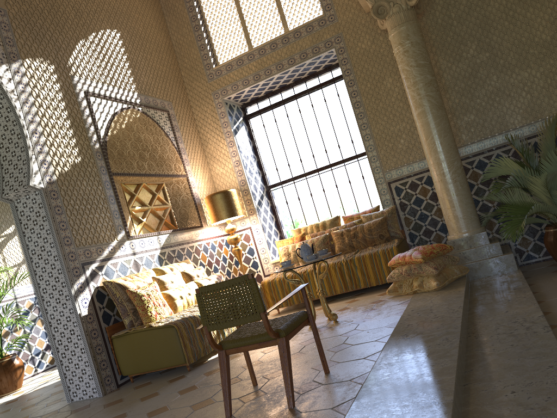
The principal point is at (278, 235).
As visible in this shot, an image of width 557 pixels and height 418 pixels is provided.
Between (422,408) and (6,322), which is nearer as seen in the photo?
(422,408)

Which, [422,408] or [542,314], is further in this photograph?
[542,314]

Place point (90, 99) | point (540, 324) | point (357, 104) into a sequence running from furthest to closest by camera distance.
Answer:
point (357, 104) → point (90, 99) → point (540, 324)

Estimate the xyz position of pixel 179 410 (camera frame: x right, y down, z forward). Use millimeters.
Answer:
(-1040, 1830, 5048)

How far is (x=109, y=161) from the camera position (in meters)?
8.38

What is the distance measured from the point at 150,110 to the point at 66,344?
515 centimetres

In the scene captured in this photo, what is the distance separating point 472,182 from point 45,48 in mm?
7947

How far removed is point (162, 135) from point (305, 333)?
5457mm

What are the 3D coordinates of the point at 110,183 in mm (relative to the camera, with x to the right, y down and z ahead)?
(-2885, -904, 8253)

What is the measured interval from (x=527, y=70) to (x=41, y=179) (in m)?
8.52

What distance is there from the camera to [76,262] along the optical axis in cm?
713

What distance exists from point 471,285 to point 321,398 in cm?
472

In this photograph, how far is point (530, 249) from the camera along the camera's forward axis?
910 centimetres

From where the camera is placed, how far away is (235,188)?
11.3 meters

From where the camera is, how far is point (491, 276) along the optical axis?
26.6ft

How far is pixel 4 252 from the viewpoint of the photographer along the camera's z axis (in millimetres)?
11778

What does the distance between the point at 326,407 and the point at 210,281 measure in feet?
17.2

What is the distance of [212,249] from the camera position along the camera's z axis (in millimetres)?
10679

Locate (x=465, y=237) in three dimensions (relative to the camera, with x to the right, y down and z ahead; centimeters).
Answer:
(334, 2, 859)

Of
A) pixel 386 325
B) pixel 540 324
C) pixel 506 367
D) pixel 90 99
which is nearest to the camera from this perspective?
pixel 506 367

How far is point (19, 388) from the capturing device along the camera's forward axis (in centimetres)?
995

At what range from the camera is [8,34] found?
7.16 metres

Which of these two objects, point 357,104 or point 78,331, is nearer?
point 78,331
